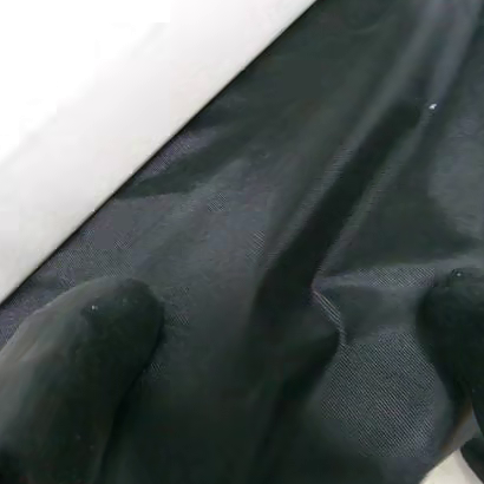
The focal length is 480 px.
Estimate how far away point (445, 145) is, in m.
0.125
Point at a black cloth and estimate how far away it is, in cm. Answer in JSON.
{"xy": [425, 131], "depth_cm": 12.7}
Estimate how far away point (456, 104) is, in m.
0.132
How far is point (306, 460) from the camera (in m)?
0.097
